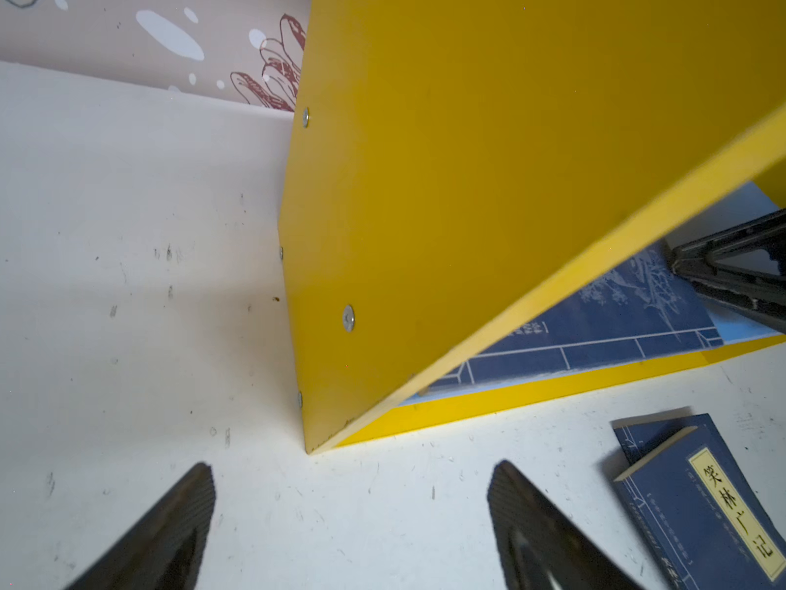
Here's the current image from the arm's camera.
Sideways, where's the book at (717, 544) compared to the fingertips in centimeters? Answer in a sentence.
Compared with the fingertips, the book at (717, 544) sits off to the side by 31.0cm right.

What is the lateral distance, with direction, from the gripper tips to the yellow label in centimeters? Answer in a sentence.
The arm's lateral step to align the jaws with the yellow label is 34.0cm right.

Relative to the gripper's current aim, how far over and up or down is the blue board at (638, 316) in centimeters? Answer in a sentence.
For a straight-on approach to the blue board at (638, 316), shift the end effector 14.6cm right and 0.1cm up.

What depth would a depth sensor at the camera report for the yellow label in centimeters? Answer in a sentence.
Looking through the camera, the yellow label is about 31.5cm away.

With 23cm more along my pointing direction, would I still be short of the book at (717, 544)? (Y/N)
N

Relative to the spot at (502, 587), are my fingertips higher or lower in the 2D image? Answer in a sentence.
The fingertips are higher in the 2D image.

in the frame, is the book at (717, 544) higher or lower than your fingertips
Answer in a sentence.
In the frame, the book at (717, 544) appears lower than the fingertips.

